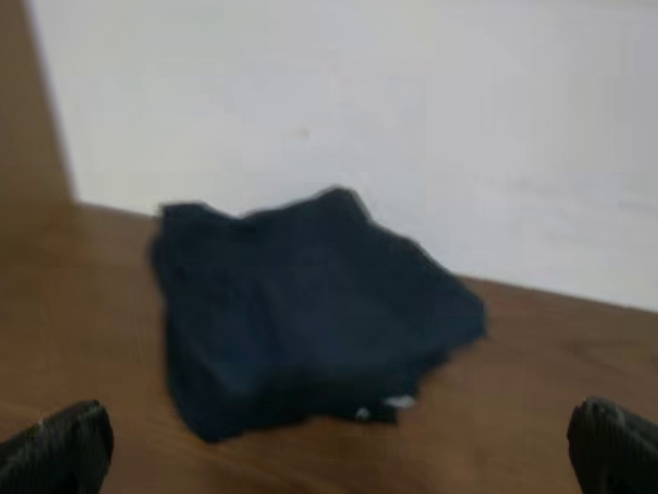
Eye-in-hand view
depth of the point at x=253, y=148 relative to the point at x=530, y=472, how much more approx. 22cm
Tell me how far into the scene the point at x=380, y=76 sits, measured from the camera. approx. 55cm
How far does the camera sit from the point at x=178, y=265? approx. 45cm
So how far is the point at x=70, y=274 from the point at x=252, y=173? approx. 26cm
